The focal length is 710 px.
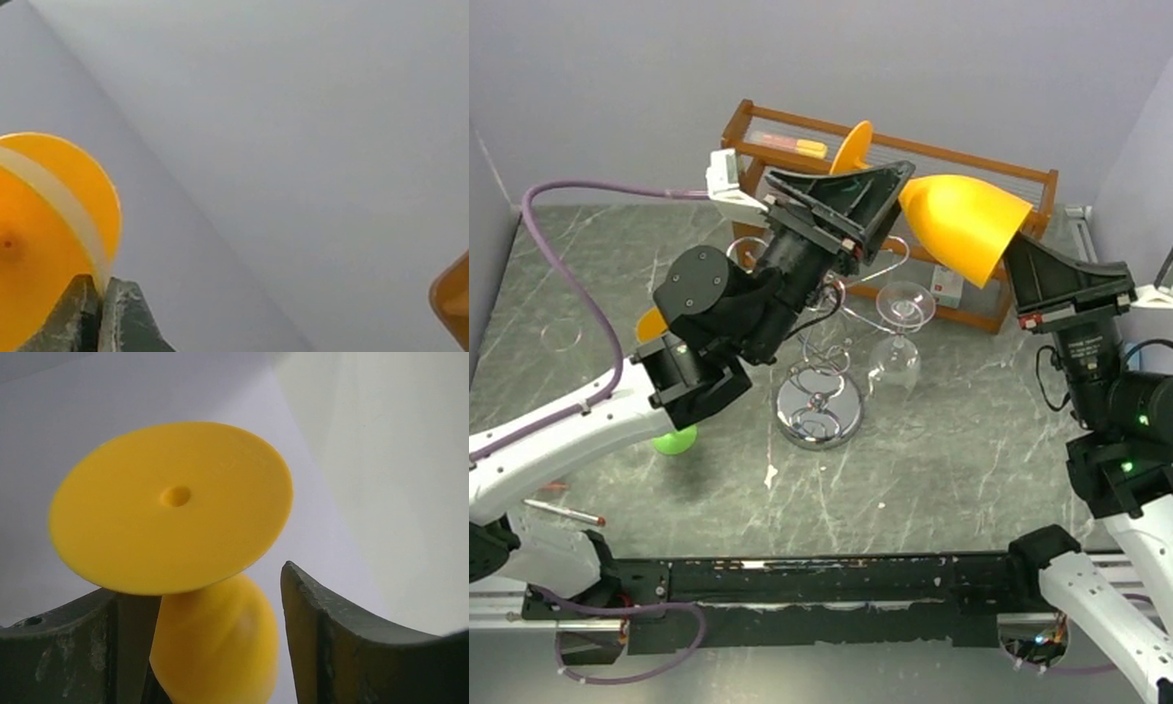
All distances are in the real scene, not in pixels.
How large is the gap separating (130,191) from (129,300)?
0.922m

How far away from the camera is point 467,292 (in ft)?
1.959

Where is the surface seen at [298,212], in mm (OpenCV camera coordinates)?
(81, 49, 952)

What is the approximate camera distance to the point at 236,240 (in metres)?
1.066

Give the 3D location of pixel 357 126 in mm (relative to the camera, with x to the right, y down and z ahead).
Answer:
(133, -54, 815)

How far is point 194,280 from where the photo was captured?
1.042 m

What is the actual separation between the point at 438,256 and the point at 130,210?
1.400 ft

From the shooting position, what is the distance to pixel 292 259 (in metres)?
1.012

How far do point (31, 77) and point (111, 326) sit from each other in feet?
3.160

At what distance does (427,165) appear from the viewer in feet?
2.578

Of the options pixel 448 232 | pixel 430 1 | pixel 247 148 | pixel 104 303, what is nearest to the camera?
pixel 104 303

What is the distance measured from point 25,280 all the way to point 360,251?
767 mm

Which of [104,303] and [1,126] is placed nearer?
[104,303]

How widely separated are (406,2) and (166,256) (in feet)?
1.652

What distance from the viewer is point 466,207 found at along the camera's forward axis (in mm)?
785

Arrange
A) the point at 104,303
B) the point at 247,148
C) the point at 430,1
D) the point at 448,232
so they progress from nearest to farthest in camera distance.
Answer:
the point at 104,303 → the point at 430,1 → the point at 448,232 → the point at 247,148

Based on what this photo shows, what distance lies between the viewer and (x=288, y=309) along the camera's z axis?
1075 millimetres

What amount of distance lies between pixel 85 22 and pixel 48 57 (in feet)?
0.267

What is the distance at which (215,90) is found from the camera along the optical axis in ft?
3.035

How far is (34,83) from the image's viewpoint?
1014mm

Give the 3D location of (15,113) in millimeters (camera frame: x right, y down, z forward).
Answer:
(-314, -90, 984)

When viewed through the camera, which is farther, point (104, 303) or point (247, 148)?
point (247, 148)
